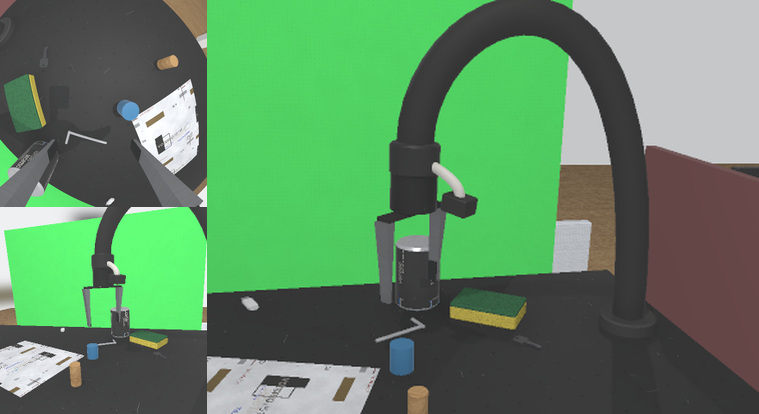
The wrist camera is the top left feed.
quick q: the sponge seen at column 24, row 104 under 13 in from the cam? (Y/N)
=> Y.
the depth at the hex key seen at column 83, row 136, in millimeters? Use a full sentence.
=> Measured from the camera, the hex key seen at column 83, row 136 is 214 mm away.
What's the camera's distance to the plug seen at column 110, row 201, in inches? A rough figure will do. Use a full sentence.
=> From the lens, the plug seen at column 110, row 201 is about 10 in away.
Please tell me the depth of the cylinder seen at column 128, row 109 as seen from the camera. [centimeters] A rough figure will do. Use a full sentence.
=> The distance from the camera to the cylinder seen at column 128, row 109 is 18 cm.
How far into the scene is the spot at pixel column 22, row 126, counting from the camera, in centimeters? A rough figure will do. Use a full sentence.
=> In this image, the depth of the spot at pixel column 22, row 126 is roughly 17 cm.
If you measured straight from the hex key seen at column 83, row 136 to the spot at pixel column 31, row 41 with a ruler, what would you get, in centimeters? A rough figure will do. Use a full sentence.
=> The real-world distance between the hex key seen at column 83, row 136 and the spot at pixel column 31, row 41 is approximately 24 cm.
